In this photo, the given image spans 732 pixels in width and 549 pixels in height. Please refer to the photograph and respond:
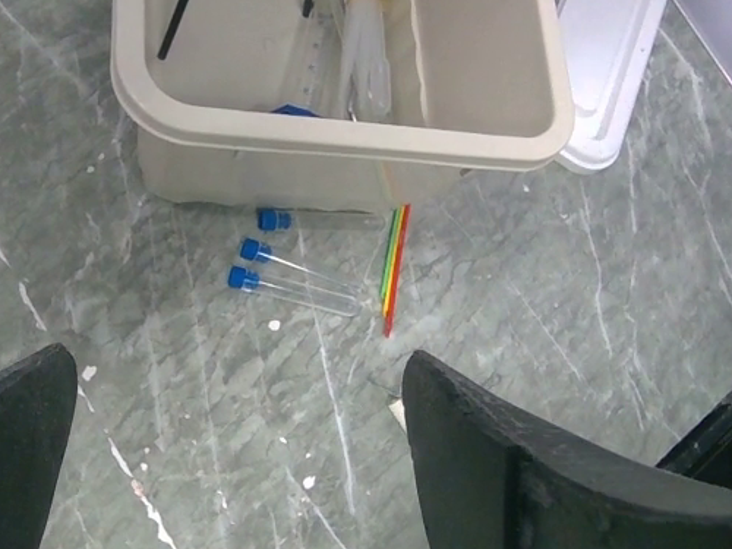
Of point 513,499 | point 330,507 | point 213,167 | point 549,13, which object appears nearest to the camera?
point 513,499

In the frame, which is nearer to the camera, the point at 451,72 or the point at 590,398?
the point at 451,72

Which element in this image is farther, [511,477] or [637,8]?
[637,8]

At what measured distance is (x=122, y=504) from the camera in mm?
323

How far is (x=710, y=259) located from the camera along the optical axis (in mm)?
551

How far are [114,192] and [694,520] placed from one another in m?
0.36

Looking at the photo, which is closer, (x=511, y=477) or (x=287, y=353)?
(x=511, y=477)

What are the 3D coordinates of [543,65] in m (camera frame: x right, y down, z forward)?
(0.084, -0.101, 0.324)

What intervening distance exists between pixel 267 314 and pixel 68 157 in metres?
0.15

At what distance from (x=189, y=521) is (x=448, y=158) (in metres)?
0.23

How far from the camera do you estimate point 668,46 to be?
59.8cm

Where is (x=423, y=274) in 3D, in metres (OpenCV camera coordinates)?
(0.037, 0.000, 0.437)

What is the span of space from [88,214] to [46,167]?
3.8 cm

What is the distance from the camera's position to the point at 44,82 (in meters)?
0.36

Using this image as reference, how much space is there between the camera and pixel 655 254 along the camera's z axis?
0.53m

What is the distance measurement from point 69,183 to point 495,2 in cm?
26.1

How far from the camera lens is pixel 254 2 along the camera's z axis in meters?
0.43

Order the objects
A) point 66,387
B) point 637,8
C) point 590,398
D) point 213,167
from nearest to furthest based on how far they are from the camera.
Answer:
1. point 66,387
2. point 213,167
3. point 590,398
4. point 637,8

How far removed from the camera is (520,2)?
342 millimetres

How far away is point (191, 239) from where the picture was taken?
14.79 inches

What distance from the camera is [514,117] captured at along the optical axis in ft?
1.11

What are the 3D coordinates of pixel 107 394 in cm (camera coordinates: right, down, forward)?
(-14.4, 6.7, 33.4)

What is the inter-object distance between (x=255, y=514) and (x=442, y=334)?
168mm
